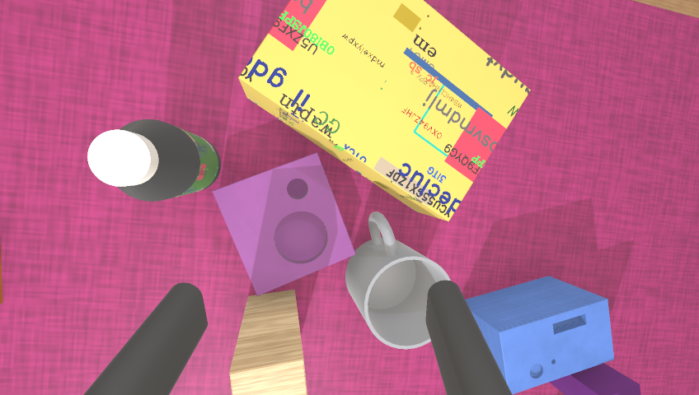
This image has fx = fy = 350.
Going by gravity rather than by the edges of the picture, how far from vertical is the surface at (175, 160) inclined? around 25 deg
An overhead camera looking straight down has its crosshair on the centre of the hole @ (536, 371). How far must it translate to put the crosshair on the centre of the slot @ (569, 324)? around 5.6 cm
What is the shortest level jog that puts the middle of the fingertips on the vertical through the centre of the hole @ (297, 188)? around 2.9 cm
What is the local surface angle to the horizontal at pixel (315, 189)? around 0 deg
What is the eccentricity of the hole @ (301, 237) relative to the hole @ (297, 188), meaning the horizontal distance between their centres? around 4.5 cm
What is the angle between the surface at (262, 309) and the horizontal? around 90 deg
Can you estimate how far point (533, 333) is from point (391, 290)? around 14.2 cm
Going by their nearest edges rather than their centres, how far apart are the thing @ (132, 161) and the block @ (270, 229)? around 0.8 cm
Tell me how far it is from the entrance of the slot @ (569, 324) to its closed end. around 1.0 cm
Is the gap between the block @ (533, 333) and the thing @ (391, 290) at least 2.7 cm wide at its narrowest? yes
